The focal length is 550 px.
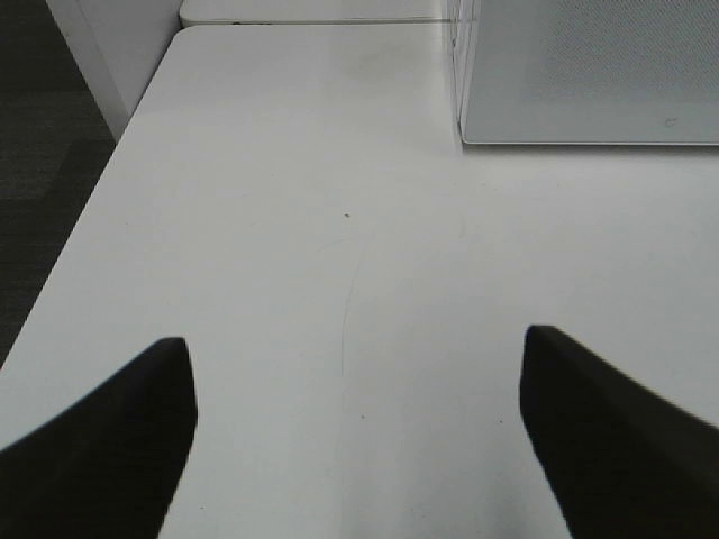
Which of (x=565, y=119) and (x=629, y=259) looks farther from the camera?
(x=565, y=119)

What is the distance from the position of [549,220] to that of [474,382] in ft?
0.554

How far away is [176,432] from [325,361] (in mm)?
292

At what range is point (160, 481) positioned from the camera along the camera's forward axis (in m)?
0.102

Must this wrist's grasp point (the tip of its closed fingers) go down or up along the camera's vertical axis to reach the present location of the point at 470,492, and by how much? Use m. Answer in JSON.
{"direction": "down", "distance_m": 0.118}

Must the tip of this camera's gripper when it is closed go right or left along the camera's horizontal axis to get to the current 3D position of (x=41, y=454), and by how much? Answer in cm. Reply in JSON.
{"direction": "left", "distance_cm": 4.3}

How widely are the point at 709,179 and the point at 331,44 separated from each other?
427 mm

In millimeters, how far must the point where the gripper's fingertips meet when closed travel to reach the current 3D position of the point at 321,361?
283

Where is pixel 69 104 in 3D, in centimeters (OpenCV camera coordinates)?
(-92.9, -45.1, 180.5)

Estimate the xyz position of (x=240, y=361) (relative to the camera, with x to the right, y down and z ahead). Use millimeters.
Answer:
(-84, 84, 402)

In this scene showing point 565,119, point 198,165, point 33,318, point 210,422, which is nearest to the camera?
point 210,422

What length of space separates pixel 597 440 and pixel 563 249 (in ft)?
1.271

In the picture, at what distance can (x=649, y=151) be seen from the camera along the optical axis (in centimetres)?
52.2

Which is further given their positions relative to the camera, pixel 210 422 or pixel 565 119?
pixel 565 119

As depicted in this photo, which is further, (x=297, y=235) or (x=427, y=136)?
(x=427, y=136)

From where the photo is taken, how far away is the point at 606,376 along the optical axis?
0.095 metres

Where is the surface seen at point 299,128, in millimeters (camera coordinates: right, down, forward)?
(-60, -120, 573)

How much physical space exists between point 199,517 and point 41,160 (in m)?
1.596

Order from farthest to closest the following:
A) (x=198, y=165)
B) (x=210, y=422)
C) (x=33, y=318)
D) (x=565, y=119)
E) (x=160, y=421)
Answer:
(x=198, y=165) > (x=565, y=119) > (x=33, y=318) > (x=210, y=422) > (x=160, y=421)

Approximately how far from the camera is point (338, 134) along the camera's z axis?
0.563 metres

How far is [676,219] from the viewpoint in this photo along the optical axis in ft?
1.534

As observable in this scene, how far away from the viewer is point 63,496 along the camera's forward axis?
70 mm

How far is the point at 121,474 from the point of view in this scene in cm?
8.8

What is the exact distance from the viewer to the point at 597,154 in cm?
52.3

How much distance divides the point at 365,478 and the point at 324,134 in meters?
0.340

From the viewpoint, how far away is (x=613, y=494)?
0.084 meters

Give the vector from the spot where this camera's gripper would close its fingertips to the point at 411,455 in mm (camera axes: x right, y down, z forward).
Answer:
(35, 102, 232)
